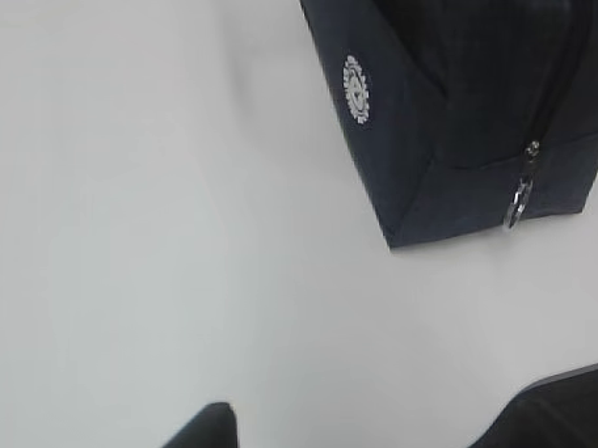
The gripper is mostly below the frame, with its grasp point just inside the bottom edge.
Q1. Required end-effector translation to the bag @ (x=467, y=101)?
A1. 38 millimetres to the right, then 46 millimetres up, then 158 millimetres forward

